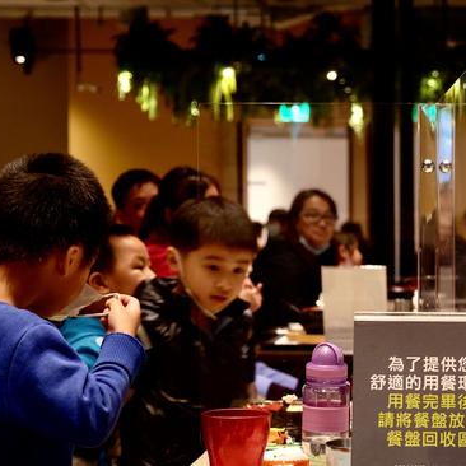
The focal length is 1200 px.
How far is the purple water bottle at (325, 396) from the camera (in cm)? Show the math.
Edge pixels: (326, 342), (325, 465)
True span ≈ 22.7 cm
Span in the image = √((326 - 325)² + (465 - 342)²) = 123 px
Depth = focal length · true span / span in the image = 1200 · 22.7 / 123 = 221.5 cm
